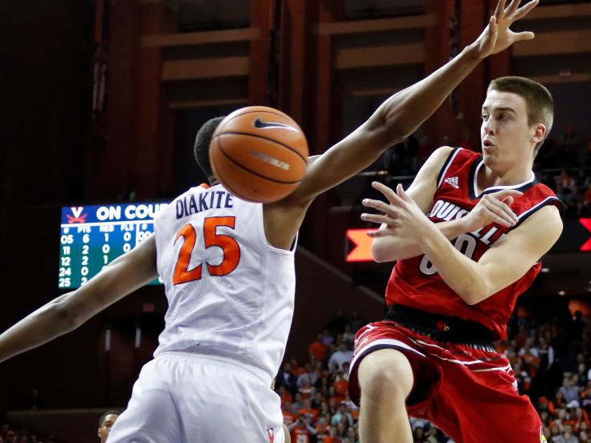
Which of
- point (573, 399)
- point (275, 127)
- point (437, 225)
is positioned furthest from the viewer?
point (573, 399)

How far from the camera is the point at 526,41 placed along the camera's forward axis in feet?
84.4

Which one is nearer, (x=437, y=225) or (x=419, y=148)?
(x=437, y=225)

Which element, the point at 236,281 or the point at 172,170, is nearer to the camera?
the point at 236,281

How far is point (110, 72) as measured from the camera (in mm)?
29697

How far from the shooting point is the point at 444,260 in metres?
4.75

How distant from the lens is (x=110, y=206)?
969 inches

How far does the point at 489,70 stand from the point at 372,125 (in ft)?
77.3

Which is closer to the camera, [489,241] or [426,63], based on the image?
[489,241]

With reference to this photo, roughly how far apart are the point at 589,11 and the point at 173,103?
428 inches

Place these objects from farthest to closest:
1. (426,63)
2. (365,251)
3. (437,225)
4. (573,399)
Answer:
(426,63) → (365,251) → (573,399) → (437,225)

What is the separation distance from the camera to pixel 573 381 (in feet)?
61.7

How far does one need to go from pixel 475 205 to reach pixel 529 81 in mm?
808

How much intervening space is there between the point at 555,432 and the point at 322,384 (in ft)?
19.3

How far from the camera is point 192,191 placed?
453 cm

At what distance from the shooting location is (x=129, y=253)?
15.4 feet

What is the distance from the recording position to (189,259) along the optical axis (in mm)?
4357

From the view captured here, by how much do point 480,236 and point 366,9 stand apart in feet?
82.0

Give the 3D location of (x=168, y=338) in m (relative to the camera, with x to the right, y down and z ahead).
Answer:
(-0.50, 0.46, 4.37)

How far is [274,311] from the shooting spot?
14.2ft

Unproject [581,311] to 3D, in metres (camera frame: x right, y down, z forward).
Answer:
(6.79, 2.15, 26.44)

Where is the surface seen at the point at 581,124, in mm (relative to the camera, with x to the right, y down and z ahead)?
(7429, -2507, 28848)

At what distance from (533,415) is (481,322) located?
52 cm
